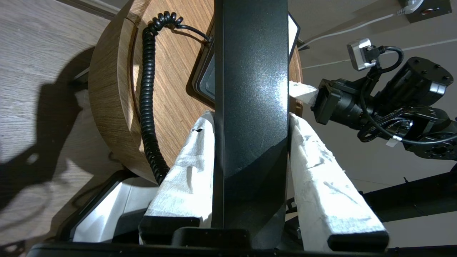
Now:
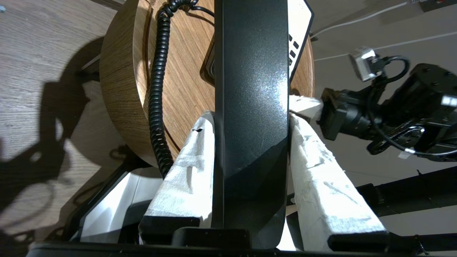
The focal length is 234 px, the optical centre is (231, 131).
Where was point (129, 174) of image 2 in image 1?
[120, 184]
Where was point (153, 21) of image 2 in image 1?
[138, 40]
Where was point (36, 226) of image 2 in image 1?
[27, 236]
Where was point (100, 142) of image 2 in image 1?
[93, 151]
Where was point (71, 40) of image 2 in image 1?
[64, 50]
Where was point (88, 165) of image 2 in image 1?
[81, 174]
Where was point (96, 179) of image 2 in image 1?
[88, 188]
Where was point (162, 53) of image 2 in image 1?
[149, 71]
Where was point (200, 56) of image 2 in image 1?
[186, 72]
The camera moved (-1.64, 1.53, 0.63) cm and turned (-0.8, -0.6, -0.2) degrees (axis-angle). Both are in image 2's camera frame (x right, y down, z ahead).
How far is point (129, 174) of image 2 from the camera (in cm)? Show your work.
Match in image 1: (120, 184)
Lens distortion: small
Without the rotation = (120, 184) rotated by (0.8, 0.6, 0.2) degrees = (123, 180)
Disparity in x = 123 - 129 = -6 px, too small to triangulate
Depth by eye ~ 56.7 cm
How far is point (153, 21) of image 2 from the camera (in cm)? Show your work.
Match in image 1: (138, 40)
Lens distortion: small
Without the rotation = (138, 40) rotated by (0.8, 0.6, 0.2) degrees = (141, 36)
Disparity in y = 36 - 21 = 15 px
Pixels from centre = 36 - 131 = -95 px
Depth = (focal length * move down - pixels from centre * move ahead) / disparity = (234 * 1.53 - (-95) * 0.63) / 15 = (358.02 - (-59.85)) / 15 = 417.87 / 15 = 27.9 cm
